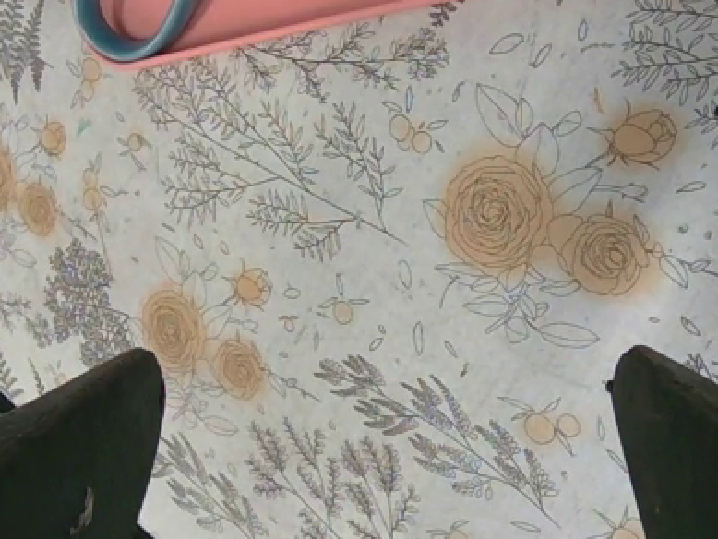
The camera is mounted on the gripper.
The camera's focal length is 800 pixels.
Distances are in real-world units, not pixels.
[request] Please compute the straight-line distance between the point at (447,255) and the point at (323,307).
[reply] Best guess: 6.1 centimeters.
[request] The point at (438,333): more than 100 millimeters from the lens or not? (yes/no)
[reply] yes
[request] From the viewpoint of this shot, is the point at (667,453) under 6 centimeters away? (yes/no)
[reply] no
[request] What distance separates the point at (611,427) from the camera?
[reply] Around 26.6 centimeters.
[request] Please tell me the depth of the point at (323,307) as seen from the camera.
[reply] About 32.5 centimeters.
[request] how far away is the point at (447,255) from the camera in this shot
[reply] Roughly 29.1 centimeters from the viewpoint.
